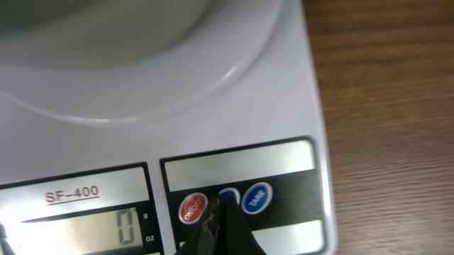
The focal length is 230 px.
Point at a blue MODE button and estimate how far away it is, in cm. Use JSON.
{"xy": [257, 197], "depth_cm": 10.3}
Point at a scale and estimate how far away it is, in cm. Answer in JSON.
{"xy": [147, 122], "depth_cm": 9.9}
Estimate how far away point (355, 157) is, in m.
0.123
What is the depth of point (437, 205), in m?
0.123
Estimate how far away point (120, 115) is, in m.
0.087
